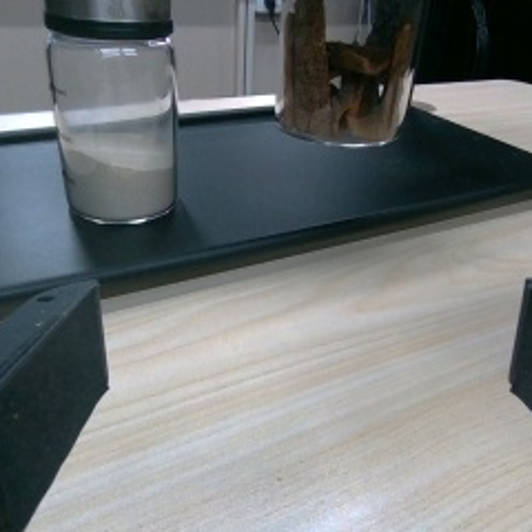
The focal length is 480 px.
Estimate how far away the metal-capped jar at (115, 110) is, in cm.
21.6
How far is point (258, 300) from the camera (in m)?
0.214
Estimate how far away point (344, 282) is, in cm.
23.0
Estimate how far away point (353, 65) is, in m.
0.208
